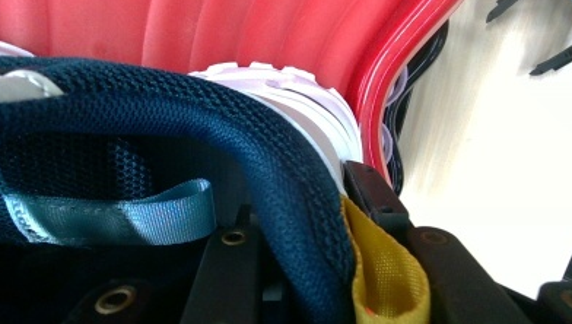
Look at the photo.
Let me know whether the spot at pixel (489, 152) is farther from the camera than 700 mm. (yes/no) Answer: No.
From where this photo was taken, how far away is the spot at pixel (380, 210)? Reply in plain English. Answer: As far as I can tell, the spot at pixel (380, 210) is 82 mm from the camera.
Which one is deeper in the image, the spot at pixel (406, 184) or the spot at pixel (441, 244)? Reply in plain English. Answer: Ranking the spot at pixel (441, 244) and the spot at pixel (406, 184) by depth, the farther comes out as the spot at pixel (406, 184).
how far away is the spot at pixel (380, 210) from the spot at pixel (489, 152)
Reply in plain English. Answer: A straight line from the spot at pixel (489, 152) to the spot at pixel (380, 210) would be 400 mm long.
